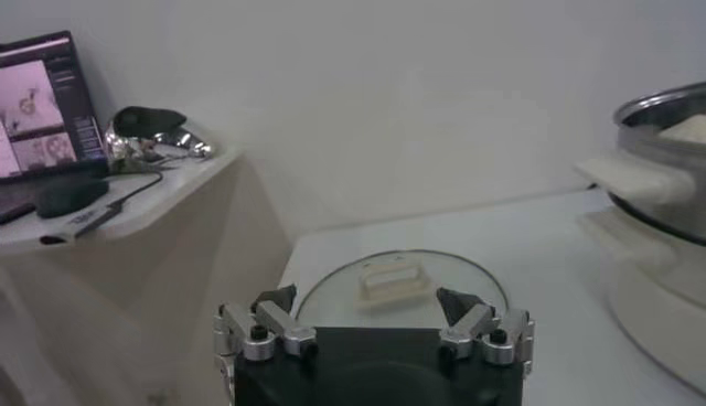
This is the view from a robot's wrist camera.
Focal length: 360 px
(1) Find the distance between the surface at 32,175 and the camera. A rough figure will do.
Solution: 0.70 m
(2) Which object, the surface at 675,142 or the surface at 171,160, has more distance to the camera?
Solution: the surface at 171,160
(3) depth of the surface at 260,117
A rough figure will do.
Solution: 0.68 m
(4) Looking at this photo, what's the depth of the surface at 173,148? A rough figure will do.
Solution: 0.63 m
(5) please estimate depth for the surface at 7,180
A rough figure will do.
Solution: 0.70 m
